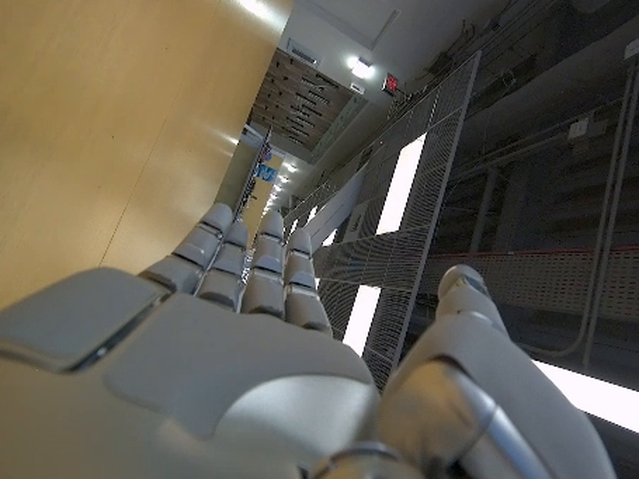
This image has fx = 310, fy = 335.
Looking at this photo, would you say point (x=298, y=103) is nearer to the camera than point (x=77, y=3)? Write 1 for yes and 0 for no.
0

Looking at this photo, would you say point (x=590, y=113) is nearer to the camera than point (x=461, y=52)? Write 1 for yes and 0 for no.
1

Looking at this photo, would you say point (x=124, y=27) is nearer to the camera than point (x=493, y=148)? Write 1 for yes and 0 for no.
1

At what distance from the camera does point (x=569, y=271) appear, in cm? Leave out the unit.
176

